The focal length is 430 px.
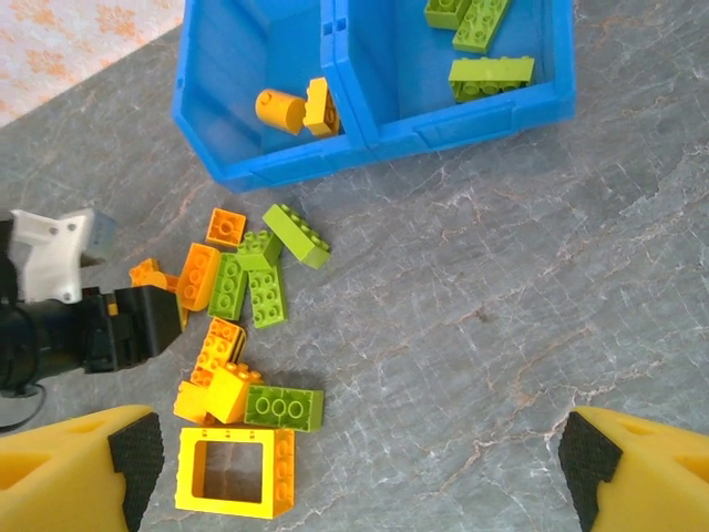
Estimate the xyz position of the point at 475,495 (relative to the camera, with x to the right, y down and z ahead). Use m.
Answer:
(0.082, 0.164, 0.303)

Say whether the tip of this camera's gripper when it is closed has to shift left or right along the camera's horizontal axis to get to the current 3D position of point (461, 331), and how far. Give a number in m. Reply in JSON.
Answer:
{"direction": "right", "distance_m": 0.079}

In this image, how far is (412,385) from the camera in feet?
1.112

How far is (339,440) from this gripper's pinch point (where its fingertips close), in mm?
281

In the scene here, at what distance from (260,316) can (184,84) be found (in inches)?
8.30

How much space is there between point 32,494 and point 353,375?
12.18 inches

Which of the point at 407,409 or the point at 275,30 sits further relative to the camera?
the point at 275,30

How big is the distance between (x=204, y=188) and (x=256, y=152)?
8.3 centimetres

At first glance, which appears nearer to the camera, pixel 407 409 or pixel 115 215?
pixel 407 409

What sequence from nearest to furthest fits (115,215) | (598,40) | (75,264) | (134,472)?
(134,472) < (75,264) < (598,40) < (115,215)

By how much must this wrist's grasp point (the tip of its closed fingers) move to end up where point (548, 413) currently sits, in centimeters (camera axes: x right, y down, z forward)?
(13.1, 6.9, 20.4)

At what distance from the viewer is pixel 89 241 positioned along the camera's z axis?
0.332 m

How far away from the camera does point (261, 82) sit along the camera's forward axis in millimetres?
473

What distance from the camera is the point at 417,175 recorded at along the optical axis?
38.2 centimetres

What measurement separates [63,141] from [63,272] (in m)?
0.413

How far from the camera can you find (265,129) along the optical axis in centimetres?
45.9

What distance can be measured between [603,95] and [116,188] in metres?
0.542

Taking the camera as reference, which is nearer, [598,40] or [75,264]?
[75,264]

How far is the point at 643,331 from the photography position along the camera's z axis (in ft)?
0.941

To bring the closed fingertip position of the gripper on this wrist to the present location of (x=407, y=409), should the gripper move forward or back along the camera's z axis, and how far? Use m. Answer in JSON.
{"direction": "forward", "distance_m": 0.243}

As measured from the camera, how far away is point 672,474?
0.206ft

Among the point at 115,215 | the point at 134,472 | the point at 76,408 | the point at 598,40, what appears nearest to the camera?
the point at 134,472

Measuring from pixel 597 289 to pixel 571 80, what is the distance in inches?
5.64

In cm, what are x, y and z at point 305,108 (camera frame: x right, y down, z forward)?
(-5.4, -15.4, 43.1)

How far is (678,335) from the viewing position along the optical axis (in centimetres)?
27.9

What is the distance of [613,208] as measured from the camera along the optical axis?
31.2 cm

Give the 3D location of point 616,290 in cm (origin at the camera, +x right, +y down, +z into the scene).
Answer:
(17.9, 2.0, 29.9)
